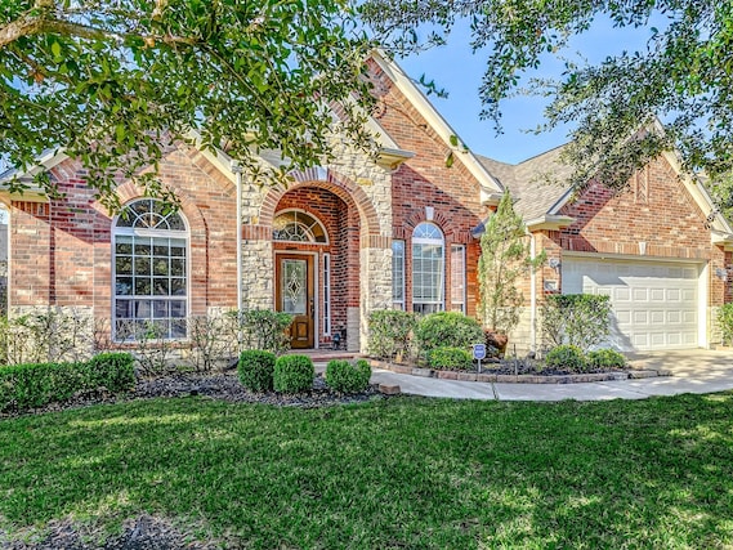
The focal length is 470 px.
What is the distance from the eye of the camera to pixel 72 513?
10.6 ft

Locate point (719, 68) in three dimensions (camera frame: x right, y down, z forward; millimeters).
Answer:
(3039, -1775, 4116)

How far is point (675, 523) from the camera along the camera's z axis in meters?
3.18

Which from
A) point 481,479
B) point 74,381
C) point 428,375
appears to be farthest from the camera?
point 428,375

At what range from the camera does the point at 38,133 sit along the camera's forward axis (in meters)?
4.11

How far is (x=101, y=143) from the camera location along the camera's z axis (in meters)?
4.60

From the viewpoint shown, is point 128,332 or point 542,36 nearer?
point 542,36

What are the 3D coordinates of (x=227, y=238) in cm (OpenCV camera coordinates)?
(-297, -77, 1007)

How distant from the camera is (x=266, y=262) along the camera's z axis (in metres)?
9.71

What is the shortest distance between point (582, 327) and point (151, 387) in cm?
851

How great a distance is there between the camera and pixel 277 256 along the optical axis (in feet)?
37.9

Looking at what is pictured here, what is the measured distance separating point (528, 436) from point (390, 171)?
7490mm

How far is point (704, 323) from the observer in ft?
45.0

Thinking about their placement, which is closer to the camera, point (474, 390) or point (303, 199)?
point (474, 390)

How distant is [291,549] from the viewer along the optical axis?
9.25ft

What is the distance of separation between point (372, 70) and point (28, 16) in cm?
1130

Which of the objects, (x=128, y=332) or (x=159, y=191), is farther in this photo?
(x=128, y=332)

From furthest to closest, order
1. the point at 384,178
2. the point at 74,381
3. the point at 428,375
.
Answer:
1. the point at 384,178
2. the point at 428,375
3. the point at 74,381

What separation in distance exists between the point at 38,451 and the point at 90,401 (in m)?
2.40

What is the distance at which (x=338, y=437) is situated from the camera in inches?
195

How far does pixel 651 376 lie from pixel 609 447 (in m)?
5.08

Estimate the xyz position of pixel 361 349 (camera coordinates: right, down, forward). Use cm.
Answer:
(-12, 171, 1081)

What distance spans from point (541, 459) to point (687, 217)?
40.2 ft
